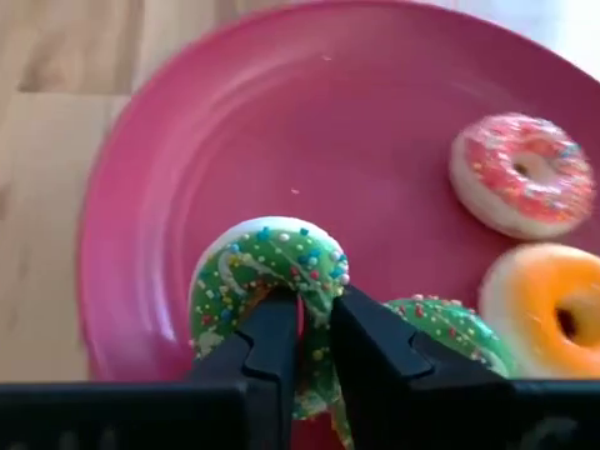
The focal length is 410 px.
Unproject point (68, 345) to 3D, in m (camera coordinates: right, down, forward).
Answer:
(-0.068, 0.035, 0.114)

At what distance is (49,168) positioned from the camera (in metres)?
0.14

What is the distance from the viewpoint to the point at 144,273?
116 millimetres

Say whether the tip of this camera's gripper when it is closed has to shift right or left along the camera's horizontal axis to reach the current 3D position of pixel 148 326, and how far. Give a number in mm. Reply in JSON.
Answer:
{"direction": "left", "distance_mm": 46}

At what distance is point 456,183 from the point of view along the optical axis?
0.477 feet

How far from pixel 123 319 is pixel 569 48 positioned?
241 millimetres

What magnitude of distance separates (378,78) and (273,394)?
14.2 cm

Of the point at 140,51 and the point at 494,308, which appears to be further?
the point at 140,51

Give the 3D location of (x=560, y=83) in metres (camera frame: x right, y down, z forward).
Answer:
(0.102, -0.056, 0.164)

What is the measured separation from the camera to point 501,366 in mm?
105

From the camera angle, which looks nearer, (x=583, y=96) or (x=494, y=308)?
(x=494, y=308)

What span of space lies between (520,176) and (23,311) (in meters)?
0.16

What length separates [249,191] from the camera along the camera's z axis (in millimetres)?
140

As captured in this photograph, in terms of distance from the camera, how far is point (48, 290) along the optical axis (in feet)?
0.40

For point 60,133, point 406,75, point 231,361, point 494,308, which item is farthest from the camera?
point 406,75

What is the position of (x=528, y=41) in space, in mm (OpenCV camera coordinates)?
(90, -73, 164)

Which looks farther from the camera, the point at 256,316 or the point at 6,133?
the point at 6,133

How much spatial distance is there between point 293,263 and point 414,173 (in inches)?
3.14

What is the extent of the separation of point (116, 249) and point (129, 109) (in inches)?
1.77

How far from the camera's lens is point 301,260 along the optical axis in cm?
9.3

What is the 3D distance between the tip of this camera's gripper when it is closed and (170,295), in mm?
44

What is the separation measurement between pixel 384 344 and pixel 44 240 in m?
0.12

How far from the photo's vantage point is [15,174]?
0.447 ft

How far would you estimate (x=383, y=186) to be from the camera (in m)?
0.15

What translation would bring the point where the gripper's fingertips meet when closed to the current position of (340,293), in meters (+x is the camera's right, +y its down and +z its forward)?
(0.005, -0.003, -0.015)

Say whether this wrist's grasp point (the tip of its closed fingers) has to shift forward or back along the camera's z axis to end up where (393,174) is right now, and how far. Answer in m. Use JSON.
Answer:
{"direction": "forward", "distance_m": 0.043}

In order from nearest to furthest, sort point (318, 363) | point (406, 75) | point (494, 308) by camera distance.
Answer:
1. point (318, 363)
2. point (494, 308)
3. point (406, 75)
